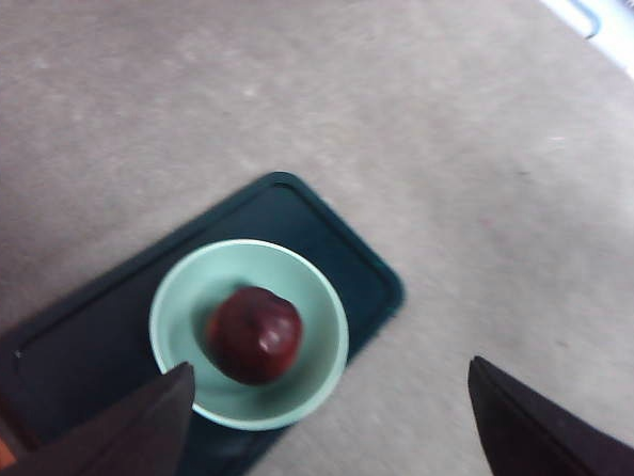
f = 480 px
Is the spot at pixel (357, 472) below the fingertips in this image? Yes.
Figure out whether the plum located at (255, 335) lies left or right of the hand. Going by the photo, left.
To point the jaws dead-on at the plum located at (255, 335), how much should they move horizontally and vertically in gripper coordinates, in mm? Move 50 millimetres left and 82 millimetres down.
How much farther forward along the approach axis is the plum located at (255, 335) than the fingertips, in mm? Roughly 162 millimetres.
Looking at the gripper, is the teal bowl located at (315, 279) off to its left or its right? Looks like left.
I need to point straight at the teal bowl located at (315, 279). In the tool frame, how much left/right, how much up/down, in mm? It's 14 millimetres left and 63 millimetres down.
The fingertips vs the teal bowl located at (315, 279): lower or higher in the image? The fingertips are lower in the image.
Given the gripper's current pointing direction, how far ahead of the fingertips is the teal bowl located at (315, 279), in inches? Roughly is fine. 8 inches from the fingertips.
